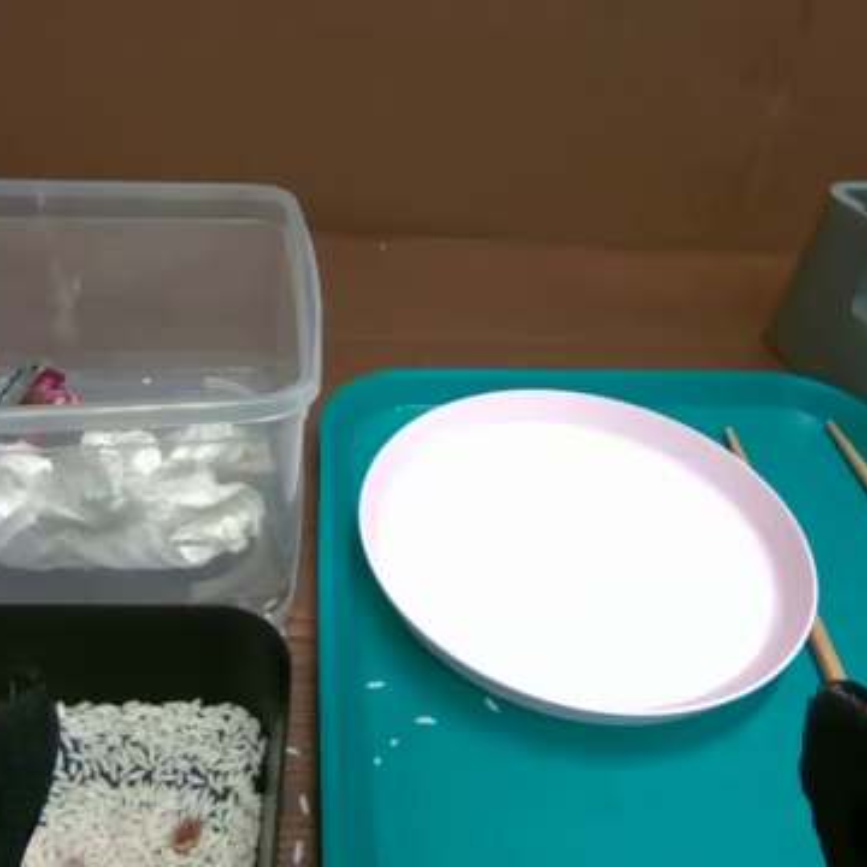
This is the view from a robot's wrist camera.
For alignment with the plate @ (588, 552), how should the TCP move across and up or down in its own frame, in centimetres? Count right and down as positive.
(6.6, 11.9)
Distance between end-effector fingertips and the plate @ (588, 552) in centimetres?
24.8
